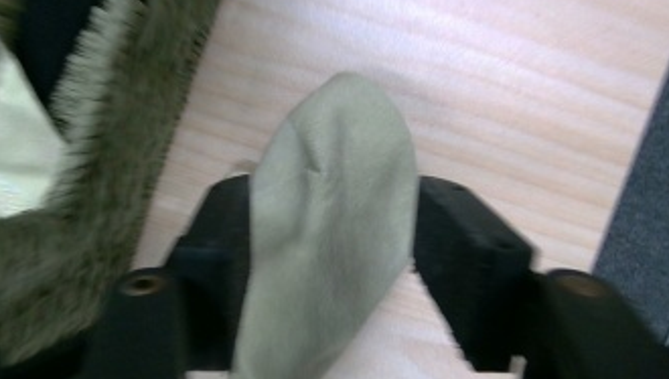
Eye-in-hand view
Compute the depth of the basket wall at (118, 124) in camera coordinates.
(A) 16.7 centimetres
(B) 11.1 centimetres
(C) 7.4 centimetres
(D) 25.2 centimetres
B

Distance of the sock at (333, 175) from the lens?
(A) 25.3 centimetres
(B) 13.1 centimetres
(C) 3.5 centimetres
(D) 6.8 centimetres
B

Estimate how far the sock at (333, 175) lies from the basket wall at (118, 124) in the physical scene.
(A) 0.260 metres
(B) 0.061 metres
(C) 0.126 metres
B

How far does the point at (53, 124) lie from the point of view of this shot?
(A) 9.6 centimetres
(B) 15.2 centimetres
B

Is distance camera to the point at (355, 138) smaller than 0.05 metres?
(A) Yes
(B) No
B

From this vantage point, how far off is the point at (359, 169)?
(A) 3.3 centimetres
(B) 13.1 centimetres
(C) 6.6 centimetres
B

